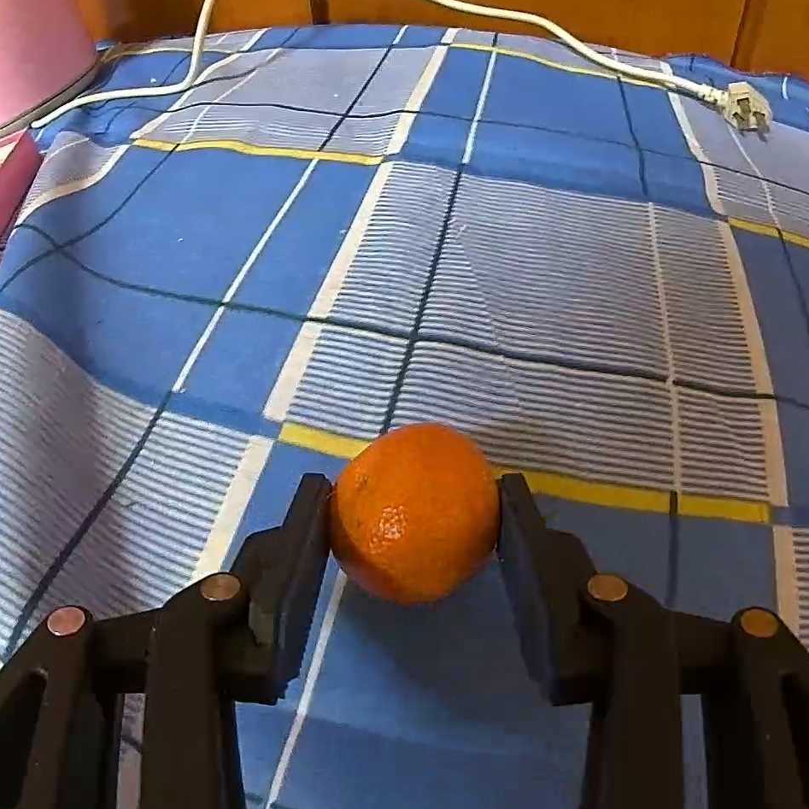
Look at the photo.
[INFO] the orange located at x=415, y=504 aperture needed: 4 centimetres
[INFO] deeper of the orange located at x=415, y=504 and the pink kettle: the pink kettle
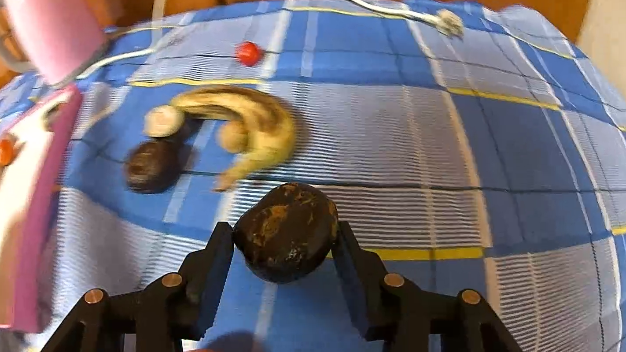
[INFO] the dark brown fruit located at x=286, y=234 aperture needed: 4 centimetres
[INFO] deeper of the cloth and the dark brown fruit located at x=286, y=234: the cloth
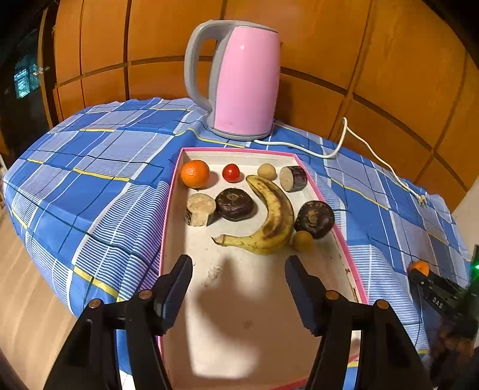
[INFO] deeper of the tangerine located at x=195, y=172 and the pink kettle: the pink kettle
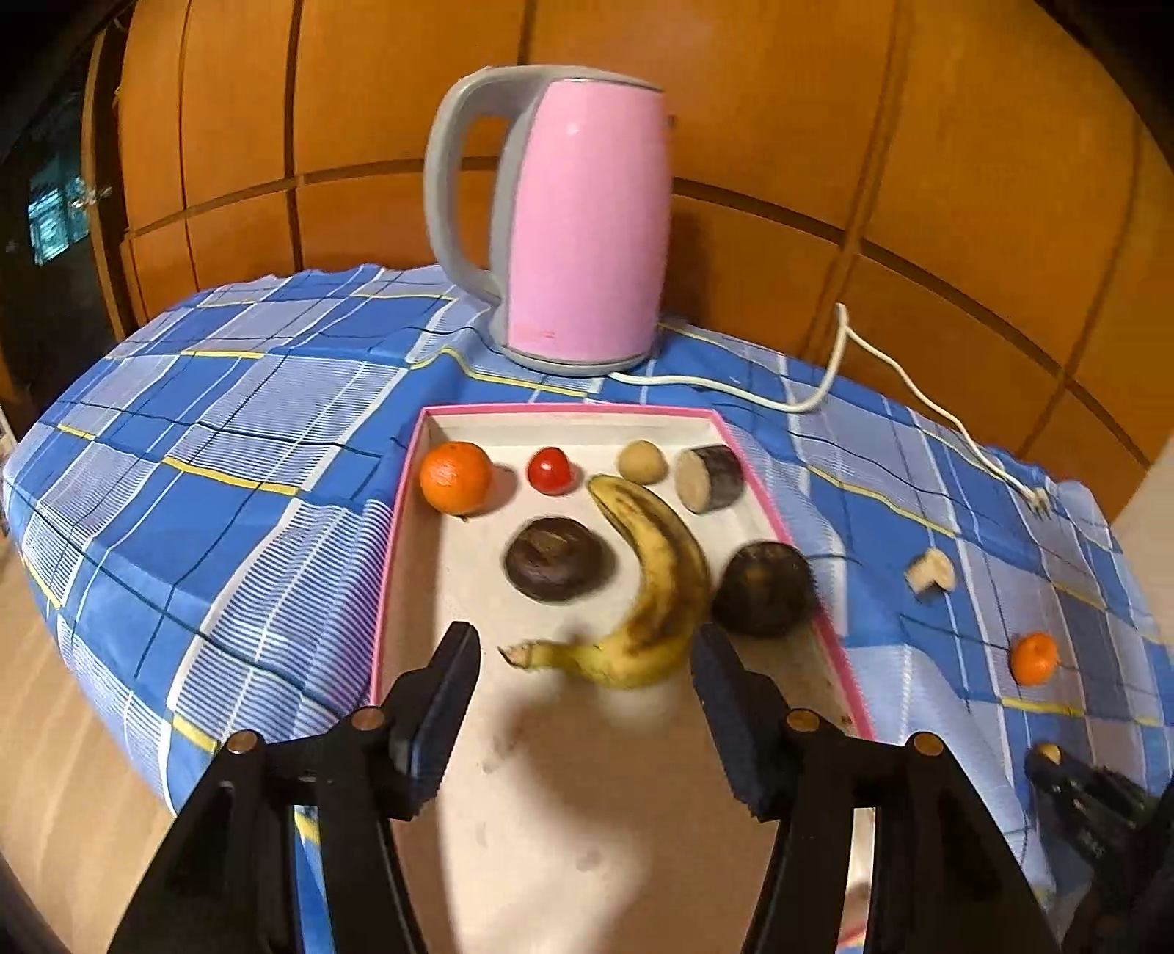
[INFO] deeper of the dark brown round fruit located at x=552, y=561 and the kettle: the kettle
